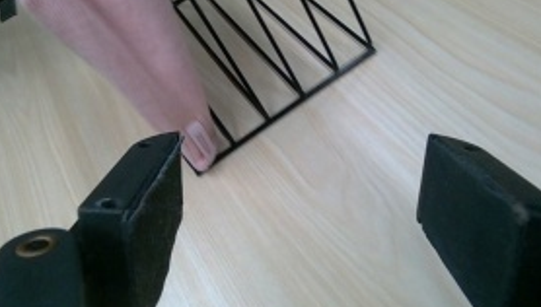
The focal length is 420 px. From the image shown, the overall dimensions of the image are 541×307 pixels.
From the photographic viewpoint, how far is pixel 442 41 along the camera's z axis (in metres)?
0.304

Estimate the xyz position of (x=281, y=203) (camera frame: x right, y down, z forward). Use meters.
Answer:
(0.007, 0.032, 0.277)

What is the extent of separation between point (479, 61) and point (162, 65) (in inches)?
8.31

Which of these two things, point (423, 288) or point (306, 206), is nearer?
point (423, 288)

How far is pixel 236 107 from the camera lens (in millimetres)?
325

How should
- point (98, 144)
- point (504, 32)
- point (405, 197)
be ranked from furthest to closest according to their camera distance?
point (98, 144) → point (504, 32) → point (405, 197)

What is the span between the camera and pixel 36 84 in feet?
1.340

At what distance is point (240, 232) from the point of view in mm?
275

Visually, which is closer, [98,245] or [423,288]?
[98,245]

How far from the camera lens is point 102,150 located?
1.124 feet

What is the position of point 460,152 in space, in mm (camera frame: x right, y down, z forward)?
(39, 0, 89)

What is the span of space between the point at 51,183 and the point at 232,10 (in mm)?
216

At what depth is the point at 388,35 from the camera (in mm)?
320

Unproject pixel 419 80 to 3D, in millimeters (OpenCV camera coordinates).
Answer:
(103, -51, 294)

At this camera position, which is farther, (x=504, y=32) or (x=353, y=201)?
(x=504, y=32)

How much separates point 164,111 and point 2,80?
28.2 centimetres

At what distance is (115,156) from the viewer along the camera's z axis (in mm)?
336

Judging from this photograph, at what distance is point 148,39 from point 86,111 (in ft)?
0.566

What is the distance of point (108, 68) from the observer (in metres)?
0.221

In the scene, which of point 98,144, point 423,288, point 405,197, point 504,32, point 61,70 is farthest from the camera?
point 61,70

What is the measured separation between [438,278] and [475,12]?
0.198 m

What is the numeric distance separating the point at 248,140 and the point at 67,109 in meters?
0.185

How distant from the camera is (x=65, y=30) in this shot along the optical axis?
20.3 centimetres
